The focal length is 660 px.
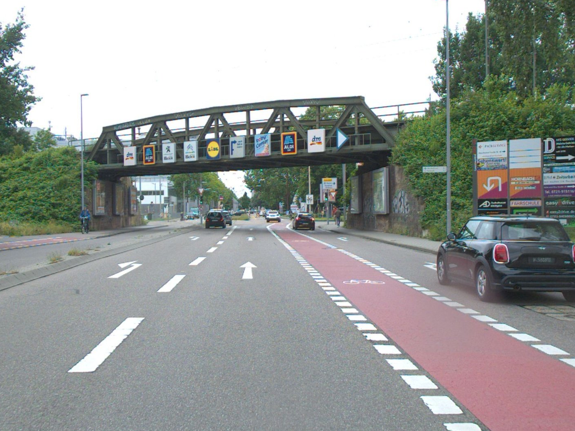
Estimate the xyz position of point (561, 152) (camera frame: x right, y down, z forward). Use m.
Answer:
(10.64, -2.35, 26.17)

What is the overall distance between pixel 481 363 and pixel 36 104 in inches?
1228

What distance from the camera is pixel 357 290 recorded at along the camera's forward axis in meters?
12.7

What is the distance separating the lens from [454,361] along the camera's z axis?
6.75m

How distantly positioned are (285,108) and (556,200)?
77.4 ft

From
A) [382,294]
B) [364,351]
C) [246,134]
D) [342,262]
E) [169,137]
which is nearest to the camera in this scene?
[364,351]

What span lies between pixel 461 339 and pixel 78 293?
6995 mm

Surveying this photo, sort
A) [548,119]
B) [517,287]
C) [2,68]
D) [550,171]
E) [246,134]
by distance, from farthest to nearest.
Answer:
[246,134] > [548,119] > [2,68] > [550,171] > [517,287]

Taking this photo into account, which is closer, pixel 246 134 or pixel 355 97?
pixel 355 97

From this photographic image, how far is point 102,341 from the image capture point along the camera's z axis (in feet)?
24.8

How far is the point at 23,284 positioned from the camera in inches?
522

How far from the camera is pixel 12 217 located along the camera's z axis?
48980 millimetres

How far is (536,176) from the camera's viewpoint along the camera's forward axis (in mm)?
26686

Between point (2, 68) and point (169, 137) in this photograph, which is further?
point (169, 137)

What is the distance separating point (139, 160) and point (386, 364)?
1945 inches

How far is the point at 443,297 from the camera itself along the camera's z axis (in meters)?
11.7

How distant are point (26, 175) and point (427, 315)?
52091mm

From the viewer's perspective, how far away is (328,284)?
44.6 feet

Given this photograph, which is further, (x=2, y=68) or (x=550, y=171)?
(x=2, y=68)

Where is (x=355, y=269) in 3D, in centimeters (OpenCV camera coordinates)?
(172, 131, 1700)

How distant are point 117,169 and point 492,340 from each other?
51600mm

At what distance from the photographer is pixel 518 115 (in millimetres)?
35644

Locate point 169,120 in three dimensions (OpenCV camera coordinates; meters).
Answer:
(-9.27, -7.17, 51.79)
